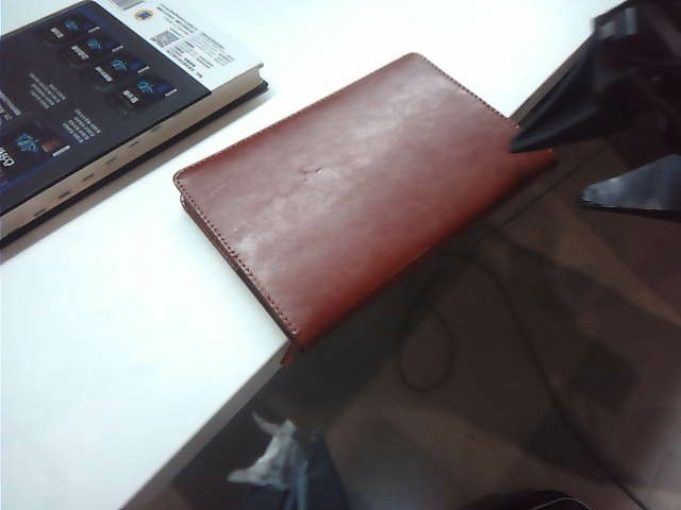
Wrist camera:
Operator: I want to know how far the spot at pixel 232,18 is from the camera. In cm, please. Round it. Answer in a sentence.
Robot: The camera is 44cm from the spot at pixel 232,18.
Operator: Kindly provide the distance between the tabletop at pixel 97,351 and the spot at pixel 145,353. In cm, please. Round it. Tell me briefly.
Robot: Straight line: 3cm.
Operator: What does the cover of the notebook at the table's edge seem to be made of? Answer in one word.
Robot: Leather
Operator: i need the depth for the spot at pixel 60,249
In cm, please. Round it. Tell me briefly.
Robot: Looks like 31cm.
Operator: Guess how far the tabletop at pixel 97,351 is from the lens. In cm, please. Round it. Tell me briefly.
Robot: Depth: 27cm.
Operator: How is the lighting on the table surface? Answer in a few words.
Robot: Very bright, almost washed out
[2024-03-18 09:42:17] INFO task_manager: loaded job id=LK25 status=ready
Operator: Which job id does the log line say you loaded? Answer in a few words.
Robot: Job id LK25
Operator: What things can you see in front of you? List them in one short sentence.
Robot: I can see a reddish-brown notebook, a thick black book with a white section, a white table, a cable on the floor and parts of dark gripper fingers.
